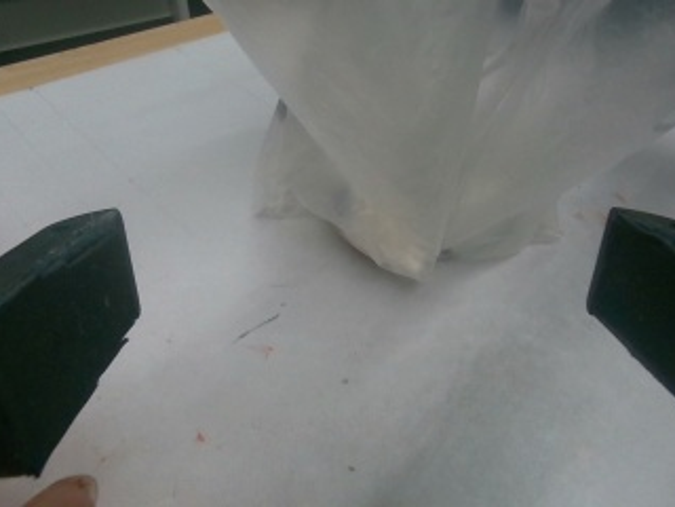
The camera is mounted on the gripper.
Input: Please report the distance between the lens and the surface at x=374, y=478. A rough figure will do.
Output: 164 millimetres.
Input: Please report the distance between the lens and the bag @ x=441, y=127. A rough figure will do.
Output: 176 millimetres.
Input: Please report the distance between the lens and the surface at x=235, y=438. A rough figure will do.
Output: 172 millimetres.
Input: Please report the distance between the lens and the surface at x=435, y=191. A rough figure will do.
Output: 194 millimetres.
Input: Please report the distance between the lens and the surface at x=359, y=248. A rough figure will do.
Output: 230 millimetres.
